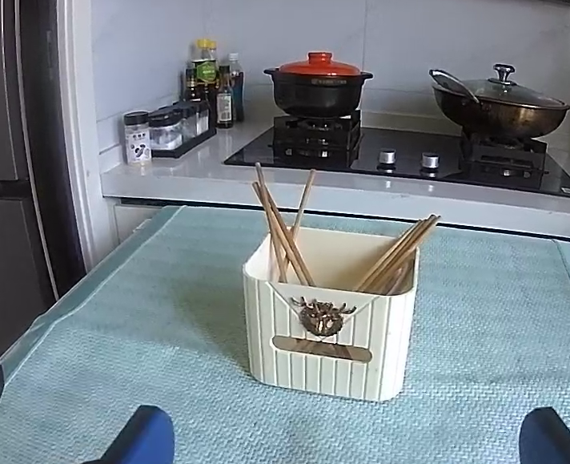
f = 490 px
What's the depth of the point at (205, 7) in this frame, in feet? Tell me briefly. Its depth is about 4.5ft.
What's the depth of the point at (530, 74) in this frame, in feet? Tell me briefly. Its depth is about 4.0ft.
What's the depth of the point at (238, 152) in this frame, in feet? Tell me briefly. Its depth is about 3.5ft.
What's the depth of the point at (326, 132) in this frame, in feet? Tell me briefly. Its depth is about 3.6ft.
